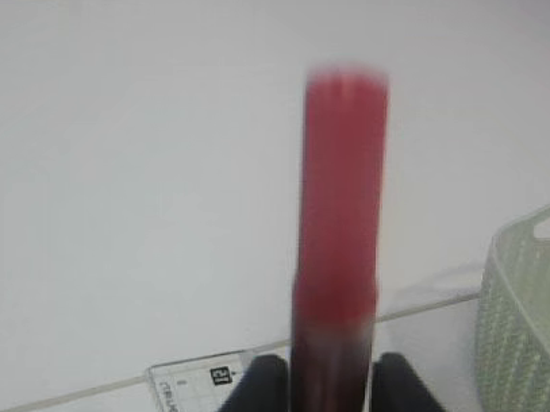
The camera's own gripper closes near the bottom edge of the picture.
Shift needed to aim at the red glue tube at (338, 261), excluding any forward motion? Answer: Right 0.001 meters, up 0.032 meters
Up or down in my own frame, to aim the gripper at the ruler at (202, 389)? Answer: Down
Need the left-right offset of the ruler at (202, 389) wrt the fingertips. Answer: Left 0.063 meters
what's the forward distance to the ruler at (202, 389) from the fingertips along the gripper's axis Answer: 0.188 meters
